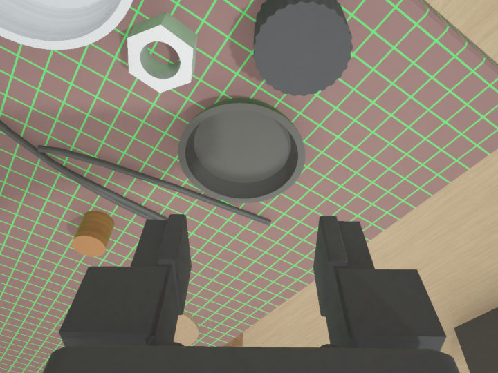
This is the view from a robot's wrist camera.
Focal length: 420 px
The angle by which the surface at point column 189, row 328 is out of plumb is 90 deg.
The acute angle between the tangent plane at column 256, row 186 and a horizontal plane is 68 deg.
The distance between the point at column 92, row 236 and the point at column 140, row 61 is 5.6 inches.
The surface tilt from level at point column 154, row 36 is 0 deg.
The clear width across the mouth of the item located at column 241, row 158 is 2.7 inches.
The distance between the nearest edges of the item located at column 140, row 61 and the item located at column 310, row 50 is 1.2 inches.
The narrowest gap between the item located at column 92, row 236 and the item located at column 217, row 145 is 3.3 inches.
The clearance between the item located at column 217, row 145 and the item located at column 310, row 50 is 0.7 inches.
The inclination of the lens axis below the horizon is 47 deg.
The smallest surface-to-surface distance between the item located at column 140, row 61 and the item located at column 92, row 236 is 5.0 inches.
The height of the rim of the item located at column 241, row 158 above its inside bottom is 0.4 inches.
